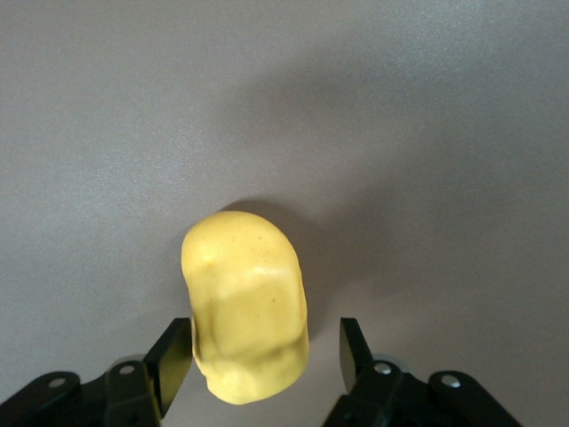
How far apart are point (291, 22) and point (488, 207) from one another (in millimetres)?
135

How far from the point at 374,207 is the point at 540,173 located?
8.6 cm

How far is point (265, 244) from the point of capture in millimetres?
150

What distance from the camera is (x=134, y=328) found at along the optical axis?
192mm

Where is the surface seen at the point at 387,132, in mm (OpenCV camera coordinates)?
(49, -42, 170)

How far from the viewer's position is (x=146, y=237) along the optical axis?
18.1cm

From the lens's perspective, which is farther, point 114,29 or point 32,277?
point 32,277

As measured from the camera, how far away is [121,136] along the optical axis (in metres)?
0.169

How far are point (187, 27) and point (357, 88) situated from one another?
85mm

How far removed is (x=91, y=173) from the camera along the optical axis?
173mm

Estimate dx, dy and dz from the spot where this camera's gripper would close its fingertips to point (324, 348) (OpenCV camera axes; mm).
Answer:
(32, 12, 31)

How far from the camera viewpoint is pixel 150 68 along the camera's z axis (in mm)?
162

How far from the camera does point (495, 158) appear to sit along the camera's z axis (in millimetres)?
172

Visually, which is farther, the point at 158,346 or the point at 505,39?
the point at 505,39

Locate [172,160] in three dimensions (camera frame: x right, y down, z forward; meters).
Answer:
(-0.058, -0.028, 0.172)

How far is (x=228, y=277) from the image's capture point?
144 mm

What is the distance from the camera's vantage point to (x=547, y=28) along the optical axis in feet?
0.523

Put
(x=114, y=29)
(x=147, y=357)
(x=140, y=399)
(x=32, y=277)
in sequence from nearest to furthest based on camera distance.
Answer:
(x=140, y=399) < (x=147, y=357) < (x=114, y=29) < (x=32, y=277)

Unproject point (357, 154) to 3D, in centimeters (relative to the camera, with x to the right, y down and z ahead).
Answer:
(3.5, -3.1, 17.2)

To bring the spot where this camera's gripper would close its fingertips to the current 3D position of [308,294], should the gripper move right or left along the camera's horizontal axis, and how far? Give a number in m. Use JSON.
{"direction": "right", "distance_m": 0.022}

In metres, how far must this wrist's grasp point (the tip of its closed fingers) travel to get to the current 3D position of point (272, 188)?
0.078

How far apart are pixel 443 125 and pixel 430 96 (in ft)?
0.051

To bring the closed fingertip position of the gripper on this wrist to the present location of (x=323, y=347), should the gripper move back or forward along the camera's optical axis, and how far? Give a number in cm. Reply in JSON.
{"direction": "forward", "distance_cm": 3.1}

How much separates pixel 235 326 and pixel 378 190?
0.315 ft

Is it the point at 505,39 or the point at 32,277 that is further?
the point at 32,277

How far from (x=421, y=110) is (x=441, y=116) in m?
0.010

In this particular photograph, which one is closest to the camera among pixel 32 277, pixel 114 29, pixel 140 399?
pixel 140 399
